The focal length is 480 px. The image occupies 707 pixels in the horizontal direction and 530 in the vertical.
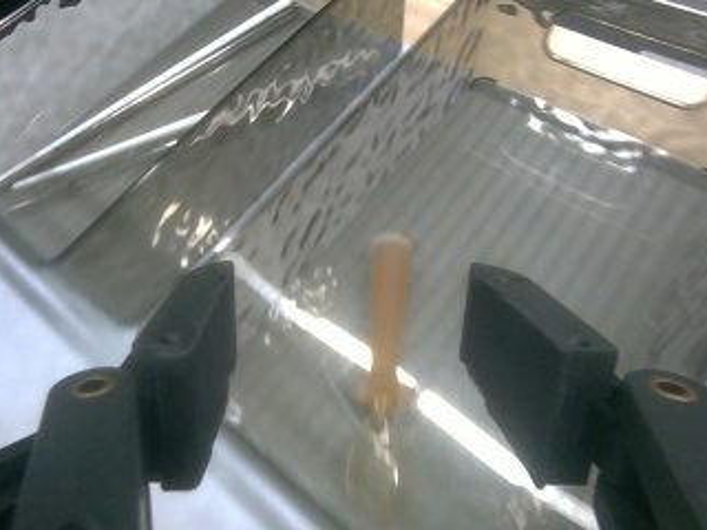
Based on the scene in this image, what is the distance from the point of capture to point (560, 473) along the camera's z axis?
74mm

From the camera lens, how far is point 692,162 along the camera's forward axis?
10.97 inches

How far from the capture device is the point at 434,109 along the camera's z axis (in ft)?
0.935

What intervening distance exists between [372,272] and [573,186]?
12.5 cm

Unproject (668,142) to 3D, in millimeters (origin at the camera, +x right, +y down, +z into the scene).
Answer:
(171, -67, 279)

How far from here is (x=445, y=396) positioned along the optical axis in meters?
0.223

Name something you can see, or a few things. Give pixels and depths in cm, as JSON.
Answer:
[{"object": "wooden-handled utensil", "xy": [387, 316], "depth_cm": 23.1}]

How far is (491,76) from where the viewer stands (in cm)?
31.0

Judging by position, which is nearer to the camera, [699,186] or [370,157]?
[370,157]

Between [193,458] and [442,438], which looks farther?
[442,438]

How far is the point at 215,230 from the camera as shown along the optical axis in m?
0.254

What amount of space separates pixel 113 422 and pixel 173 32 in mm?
356

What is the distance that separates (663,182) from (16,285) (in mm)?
363

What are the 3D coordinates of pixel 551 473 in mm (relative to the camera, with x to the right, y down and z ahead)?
(29, 31, 74)

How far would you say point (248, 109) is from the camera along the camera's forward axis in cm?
22.4

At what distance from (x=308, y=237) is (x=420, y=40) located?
10.7cm

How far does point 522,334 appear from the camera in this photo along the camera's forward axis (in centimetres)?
8.0

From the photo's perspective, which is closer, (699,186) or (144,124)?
(699,186)
